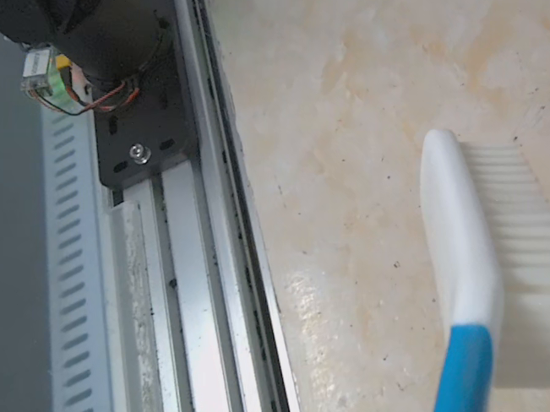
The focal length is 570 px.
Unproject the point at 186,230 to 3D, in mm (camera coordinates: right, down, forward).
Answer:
(-51, 14, 393)

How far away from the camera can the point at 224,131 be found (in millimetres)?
429

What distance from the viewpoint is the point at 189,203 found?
0.399m

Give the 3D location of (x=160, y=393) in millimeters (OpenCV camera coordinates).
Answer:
(-59, 99, 360)

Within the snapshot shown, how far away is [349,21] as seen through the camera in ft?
1.279

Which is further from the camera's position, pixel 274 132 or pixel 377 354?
pixel 274 132

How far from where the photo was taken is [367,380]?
0.302 metres

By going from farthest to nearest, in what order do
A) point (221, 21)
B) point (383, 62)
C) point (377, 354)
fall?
point (221, 21), point (383, 62), point (377, 354)

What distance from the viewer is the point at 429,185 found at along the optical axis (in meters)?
0.140

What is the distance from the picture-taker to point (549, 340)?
10.4 centimetres

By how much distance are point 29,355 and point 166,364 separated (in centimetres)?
10.0

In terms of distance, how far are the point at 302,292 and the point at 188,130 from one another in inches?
5.41

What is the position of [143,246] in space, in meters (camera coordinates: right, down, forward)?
(-0.078, 0.024, 0.403)

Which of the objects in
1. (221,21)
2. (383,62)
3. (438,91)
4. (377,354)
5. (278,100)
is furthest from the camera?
(221,21)

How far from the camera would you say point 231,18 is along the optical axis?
17.46 inches

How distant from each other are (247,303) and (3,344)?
0.168 meters

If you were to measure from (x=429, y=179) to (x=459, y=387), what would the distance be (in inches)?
2.42

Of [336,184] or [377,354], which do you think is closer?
[377,354]

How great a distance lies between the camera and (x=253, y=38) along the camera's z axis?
427mm

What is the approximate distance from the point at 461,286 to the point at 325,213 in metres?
0.241

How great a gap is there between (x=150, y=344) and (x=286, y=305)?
0.286 feet

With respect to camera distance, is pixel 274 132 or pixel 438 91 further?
pixel 274 132

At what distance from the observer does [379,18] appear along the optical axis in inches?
14.91
